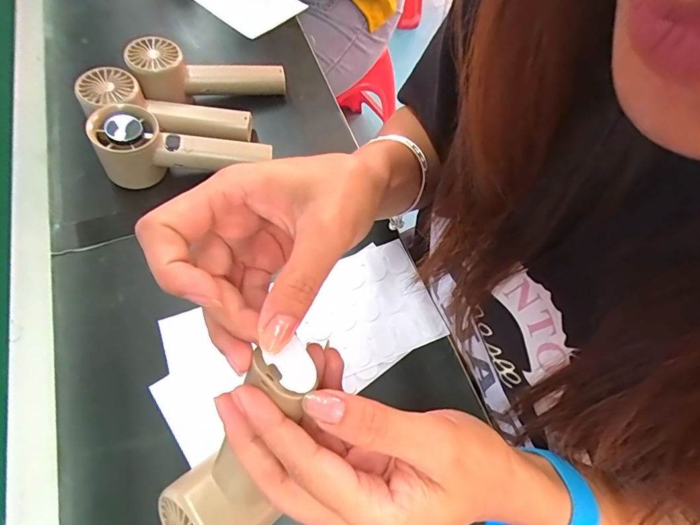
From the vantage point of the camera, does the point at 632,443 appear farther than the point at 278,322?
Yes

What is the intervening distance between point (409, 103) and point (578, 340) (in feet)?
0.801

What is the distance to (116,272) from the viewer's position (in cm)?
36.2

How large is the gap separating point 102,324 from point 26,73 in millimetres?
426

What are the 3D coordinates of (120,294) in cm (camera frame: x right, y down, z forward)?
(-19.7, 2.8, 35.1)

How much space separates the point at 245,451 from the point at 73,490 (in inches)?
7.74

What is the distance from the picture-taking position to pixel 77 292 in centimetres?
34.8

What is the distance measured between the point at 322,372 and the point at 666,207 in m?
0.168

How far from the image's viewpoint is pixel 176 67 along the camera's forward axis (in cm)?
40.9

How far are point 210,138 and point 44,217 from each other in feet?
0.558

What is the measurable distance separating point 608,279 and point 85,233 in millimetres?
412

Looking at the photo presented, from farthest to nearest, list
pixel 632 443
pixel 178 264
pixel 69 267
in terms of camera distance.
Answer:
pixel 69 267 > pixel 632 443 > pixel 178 264

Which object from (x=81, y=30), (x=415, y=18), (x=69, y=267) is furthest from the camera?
(x=415, y=18)

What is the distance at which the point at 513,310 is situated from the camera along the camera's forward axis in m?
0.259

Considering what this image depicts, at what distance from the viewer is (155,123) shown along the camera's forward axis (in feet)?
1.233

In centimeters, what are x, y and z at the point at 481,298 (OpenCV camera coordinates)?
(8.6, 2.4, 26.7)

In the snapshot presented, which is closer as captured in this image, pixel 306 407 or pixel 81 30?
pixel 306 407

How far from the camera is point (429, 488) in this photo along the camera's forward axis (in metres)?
0.166

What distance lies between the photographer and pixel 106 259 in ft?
1.208

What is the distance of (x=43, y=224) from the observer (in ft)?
1.234

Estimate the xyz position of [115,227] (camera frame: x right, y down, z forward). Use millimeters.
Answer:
(-221, -33, 385)

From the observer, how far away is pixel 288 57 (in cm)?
54.9

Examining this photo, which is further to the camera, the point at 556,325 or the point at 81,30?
the point at 81,30
